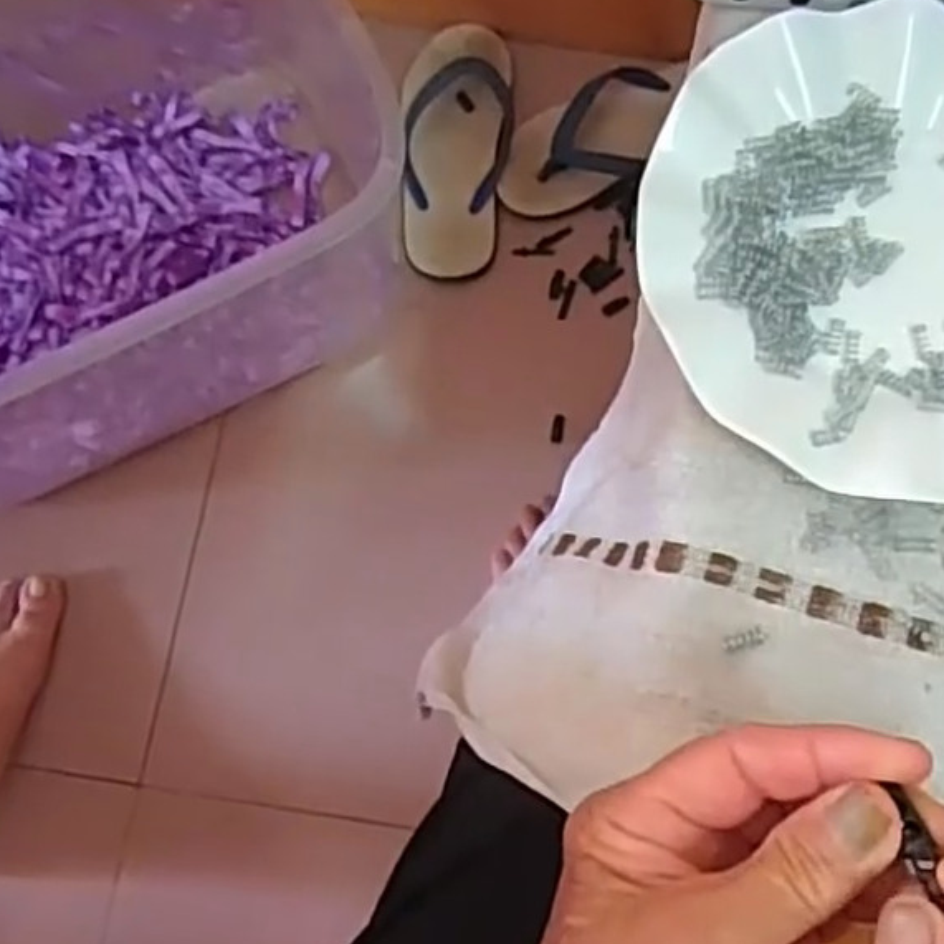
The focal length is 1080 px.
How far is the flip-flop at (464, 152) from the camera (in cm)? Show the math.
Endpoints: (455, 25), (455, 281)
True size ≈ 22.4 cm
Size in the image = 281 - 25 = 256 px
Depth = focal length · true size / size in the image = 1080 · 22.4 / 256 = 94.5 cm
